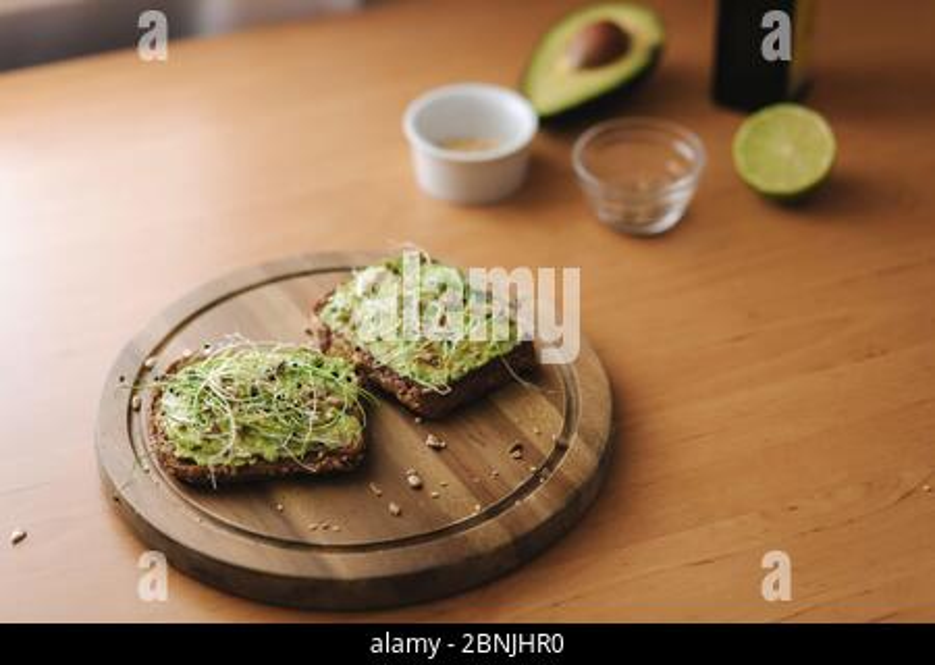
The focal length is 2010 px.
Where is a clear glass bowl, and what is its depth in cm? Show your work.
Pixel: (638, 173)
Opposite edges: (572, 163), (697, 179)
Size in pixels = sqrt((697 - 572)^2 + (179 - 163)^2) = 126 px
Real size: about 7.0 cm
Depth = focal length * real size / size in pixels = 2010 * 7.0 / 126 = 111.7 cm
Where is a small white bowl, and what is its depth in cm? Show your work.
Pixel: (470, 125)
Opposite edges: (410, 142), (530, 140)
Size in pixels = sqrt((530 - 410)^2 + (142 - 140)^2) = 120 px
Real size: about 6.7 cm
Depth = focal length * real size / size in pixels = 2010 * 6.7 / 120 = 112.2 cm
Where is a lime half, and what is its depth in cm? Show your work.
Pixel: (784, 150)
Opposite edges: (734, 156), (834, 144)
Size in pixels = sqrt((834 - 734)^2 + (156 - 144)^2) = 101 px
Real size: about 5.5 cm
Depth = focal length * real size / size in pixels = 2010 * 5.5 / 101 = 109.5 cm
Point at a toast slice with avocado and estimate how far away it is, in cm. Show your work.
Pixel: (420, 352)
Opposite edges: (318, 302), (528, 370)
Size in pixels = sqrt((528 - 318)^2 + (370 - 302)^2) = 221 px
Real size: about 10.7 cm
Depth = focal length * real size / size in pixels = 2010 * 10.7 / 221 = 97.3 cm
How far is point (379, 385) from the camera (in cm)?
96.9
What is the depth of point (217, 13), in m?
1.267
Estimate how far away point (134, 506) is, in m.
0.907
